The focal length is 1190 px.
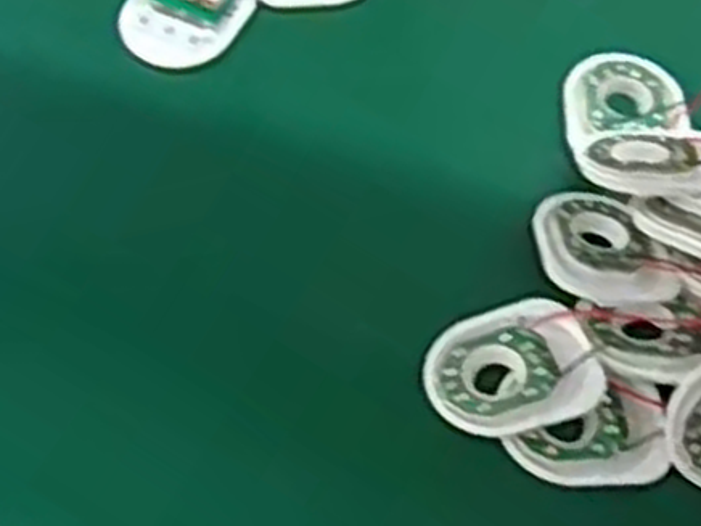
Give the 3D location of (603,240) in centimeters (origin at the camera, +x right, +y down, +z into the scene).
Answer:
(9.4, -0.9, 45.3)

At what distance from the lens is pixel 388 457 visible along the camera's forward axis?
1.478ft

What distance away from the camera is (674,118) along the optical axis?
1.586 feet

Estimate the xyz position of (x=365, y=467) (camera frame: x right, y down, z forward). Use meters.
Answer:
(0.005, 0.076, 0.450)

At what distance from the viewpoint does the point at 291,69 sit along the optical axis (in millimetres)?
501

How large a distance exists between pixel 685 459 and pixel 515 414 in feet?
0.190

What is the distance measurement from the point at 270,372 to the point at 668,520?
0.504ft

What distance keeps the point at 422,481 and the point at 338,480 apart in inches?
1.23

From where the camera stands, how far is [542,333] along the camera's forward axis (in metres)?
0.428

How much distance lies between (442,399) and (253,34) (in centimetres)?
18.6

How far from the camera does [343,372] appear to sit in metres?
0.447

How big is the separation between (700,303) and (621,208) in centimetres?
4.8

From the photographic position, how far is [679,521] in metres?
0.443

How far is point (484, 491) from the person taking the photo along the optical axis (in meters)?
0.452

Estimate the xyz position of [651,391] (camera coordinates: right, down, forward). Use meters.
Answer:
(0.105, 0.045, 0.427)

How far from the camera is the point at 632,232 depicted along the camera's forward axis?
0.457 m

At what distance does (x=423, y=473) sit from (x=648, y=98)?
18.0cm

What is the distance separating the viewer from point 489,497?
452mm
